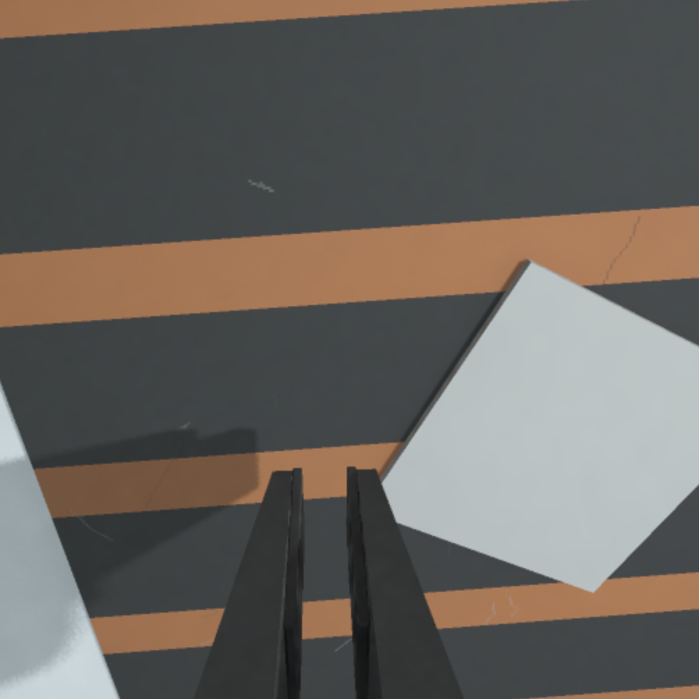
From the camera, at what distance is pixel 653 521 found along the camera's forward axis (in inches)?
5.84

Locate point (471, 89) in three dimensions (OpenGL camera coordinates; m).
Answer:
(0.021, 0.044, -0.101)

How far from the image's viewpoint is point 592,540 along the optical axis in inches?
5.92

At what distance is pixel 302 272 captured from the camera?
0.115 m

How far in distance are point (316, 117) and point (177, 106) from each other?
0.077 feet

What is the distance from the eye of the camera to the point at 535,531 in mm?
148

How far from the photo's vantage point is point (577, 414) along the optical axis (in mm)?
132

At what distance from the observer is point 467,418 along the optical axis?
13.1 cm

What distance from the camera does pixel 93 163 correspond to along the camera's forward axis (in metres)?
0.103

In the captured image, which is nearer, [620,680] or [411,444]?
[411,444]

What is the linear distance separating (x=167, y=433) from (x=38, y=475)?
3.2 centimetres

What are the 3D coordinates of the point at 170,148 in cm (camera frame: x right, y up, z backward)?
(-3.1, 3.5, -10.3)

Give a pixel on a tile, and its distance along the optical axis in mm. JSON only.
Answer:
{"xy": [563, 433], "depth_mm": 134}

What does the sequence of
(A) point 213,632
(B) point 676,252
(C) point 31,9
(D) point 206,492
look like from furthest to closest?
(A) point 213,632 > (D) point 206,492 > (B) point 676,252 > (C) point 31,9

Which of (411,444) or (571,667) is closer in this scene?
(411,444)

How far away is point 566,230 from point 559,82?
27 mm

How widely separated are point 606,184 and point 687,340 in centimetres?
4.0

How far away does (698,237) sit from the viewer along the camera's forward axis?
0.381 ft
